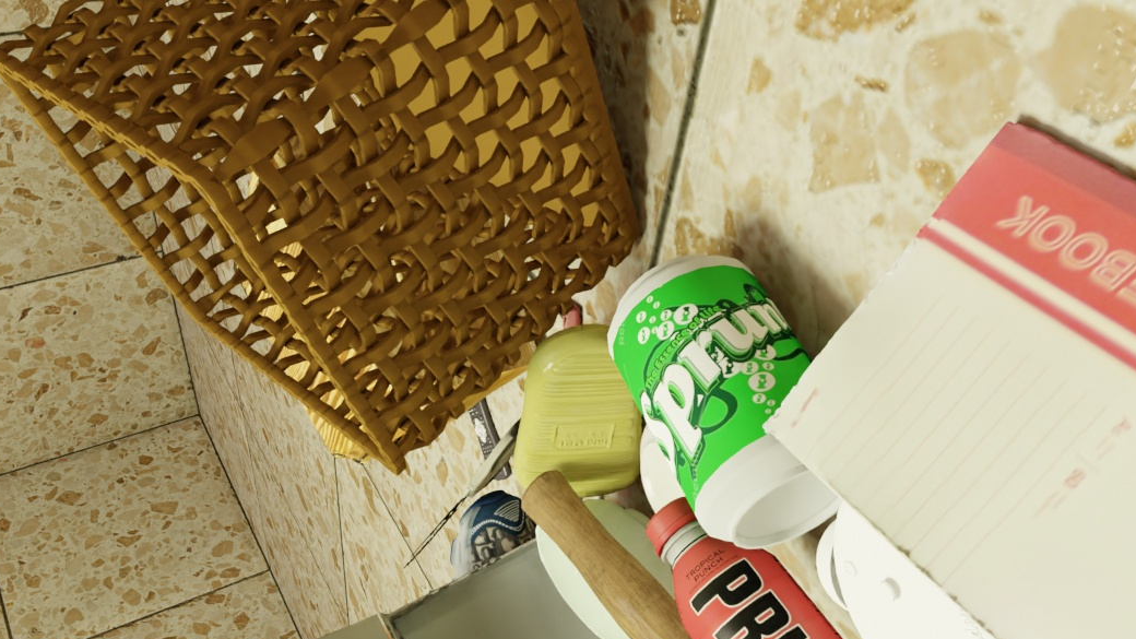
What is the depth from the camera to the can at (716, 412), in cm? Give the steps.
Edges: (662, 264), (800, 535)
Physical size across the view ≈ 15.4 cm
Apparent size = sqrt((800 - 662)^2 + (535 - 264)^2) = 304 px
Focal length ≈ 1000 px
Depth = focal length * physical size / apparent size = 1000 * 15.4 / 304 = 50.7 cm
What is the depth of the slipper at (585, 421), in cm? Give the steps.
Edges: (580, 325), (582, 497)
Physical size across the view ≈ 11.8 cm
Apparent size = sqrt((582 - 580)^2 + (497 - 325)^2) = 172 px
Depth = focal length * physical size / apparent size = 1000 * 11.8 / 172 = 68.6 cm
